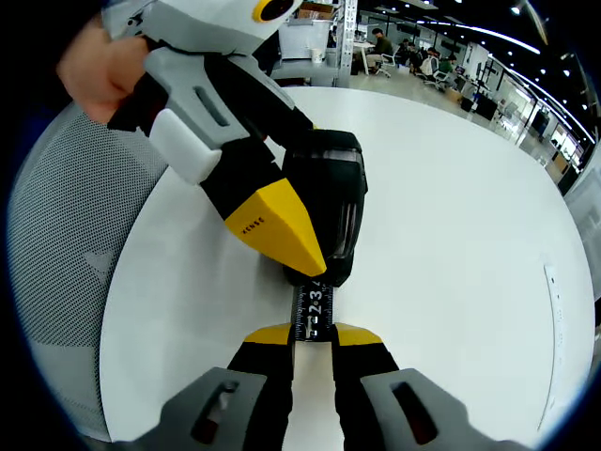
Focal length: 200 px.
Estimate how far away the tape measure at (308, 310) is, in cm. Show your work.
Physical size ≈ 2.3 cm
Edges: (293, 310), (332, 312)
Size in the image = √((332 − 293)² + (312 − 310)²) = 39 px
Depth = focal length × physical size / size in the image = 200 × 2.3 / 39 = 11.8 cm
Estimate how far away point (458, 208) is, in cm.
18.0
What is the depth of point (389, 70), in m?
3.370
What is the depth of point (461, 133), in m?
0.291
